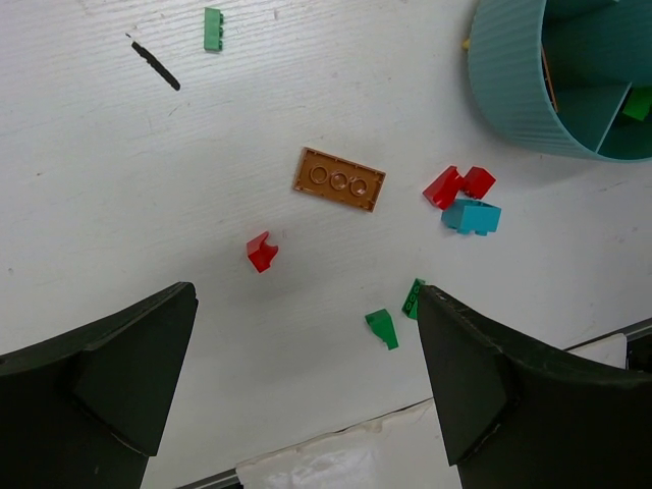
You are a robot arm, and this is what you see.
* **the green brick at <214, 19>/the red lego at <261, 254> closer to jaws:** The red lego
